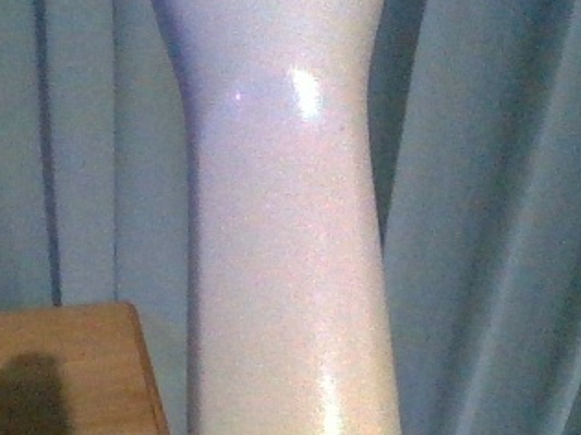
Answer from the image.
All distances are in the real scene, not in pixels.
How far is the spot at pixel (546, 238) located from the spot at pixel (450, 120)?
20.7 centimetres
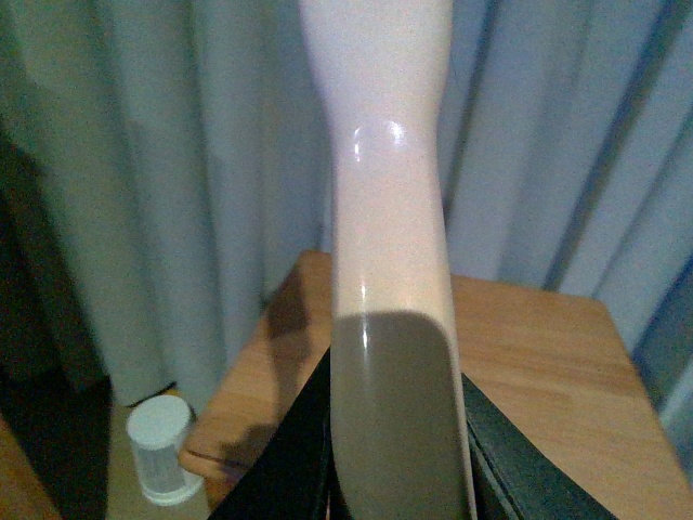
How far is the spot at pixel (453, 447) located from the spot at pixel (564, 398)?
46.3 centimetres
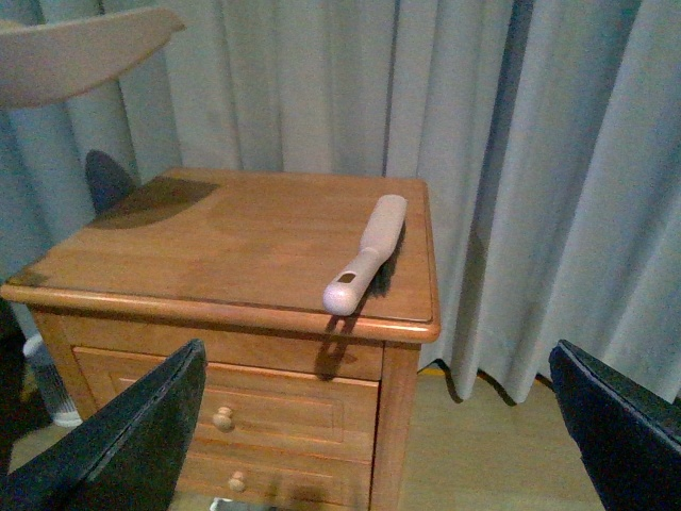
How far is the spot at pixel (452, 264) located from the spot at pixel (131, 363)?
65.2 centimetres
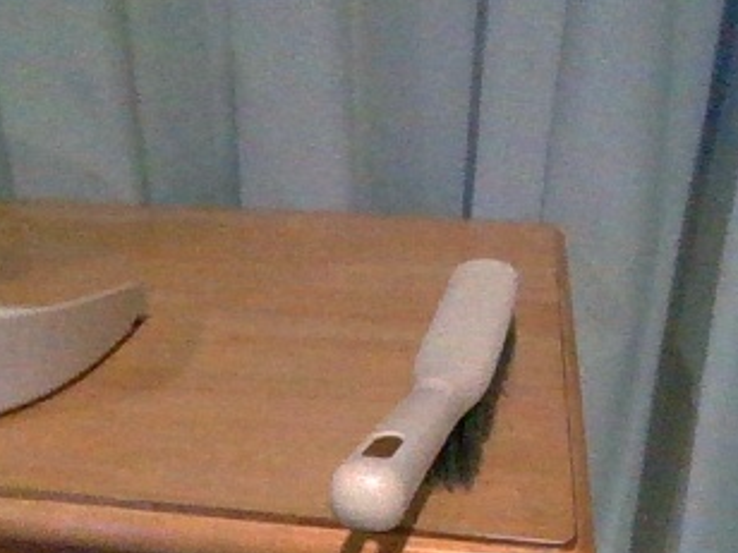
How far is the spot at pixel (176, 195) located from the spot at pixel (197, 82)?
10.1 centimetres
